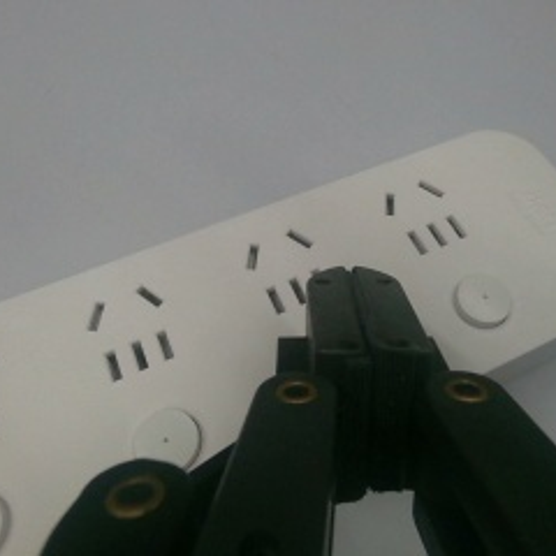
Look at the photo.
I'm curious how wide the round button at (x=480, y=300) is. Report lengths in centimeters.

1.5 cm

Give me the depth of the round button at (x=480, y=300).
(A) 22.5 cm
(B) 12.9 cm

(B) 12.9 cm

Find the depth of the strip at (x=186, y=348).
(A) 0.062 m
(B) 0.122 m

(B) 0.122 m

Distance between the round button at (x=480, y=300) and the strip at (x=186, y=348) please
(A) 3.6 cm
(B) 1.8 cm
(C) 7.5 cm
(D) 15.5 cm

(C) 7.5 cm

